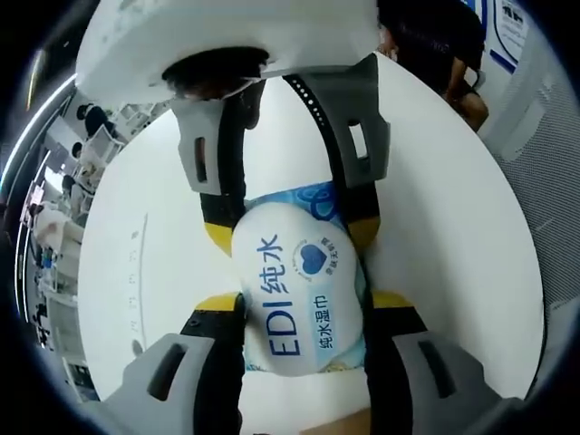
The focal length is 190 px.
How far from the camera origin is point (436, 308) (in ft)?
0.398

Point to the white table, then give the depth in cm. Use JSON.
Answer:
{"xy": [453, 207], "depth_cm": 15.3}

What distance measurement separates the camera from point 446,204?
0.157 metres

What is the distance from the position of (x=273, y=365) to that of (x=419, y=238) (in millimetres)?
157

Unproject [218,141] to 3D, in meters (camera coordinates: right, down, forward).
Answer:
(-0.038, -0.033, 0.083)

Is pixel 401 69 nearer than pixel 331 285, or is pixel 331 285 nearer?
pixel 331 285

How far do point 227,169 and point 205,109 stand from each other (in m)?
0.036

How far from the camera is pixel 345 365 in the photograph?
77 mm

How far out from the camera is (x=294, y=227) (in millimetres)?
103

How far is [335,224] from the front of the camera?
0.109 m

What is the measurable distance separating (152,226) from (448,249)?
1.310ft

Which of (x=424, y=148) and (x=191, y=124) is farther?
(x=424, y=148)

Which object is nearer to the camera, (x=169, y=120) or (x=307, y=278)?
(x=307, y=278)

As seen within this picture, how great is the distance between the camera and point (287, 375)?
0.074 m

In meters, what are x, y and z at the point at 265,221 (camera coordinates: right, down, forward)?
(-0.019, 0.006, 0.107)

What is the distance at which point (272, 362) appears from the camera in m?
0.079

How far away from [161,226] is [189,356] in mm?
266

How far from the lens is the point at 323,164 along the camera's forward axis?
0.213 meters
